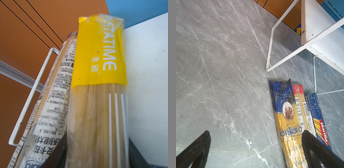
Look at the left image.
To aim the arm at the yellow pack at pixel [97, 50], jog it 0.00m to the right and 0.07m up.
The forward offset of the yellow pack at pixel [97, 50] from the gripper's fingertips along the gripper's pointing direction is 0.05m.
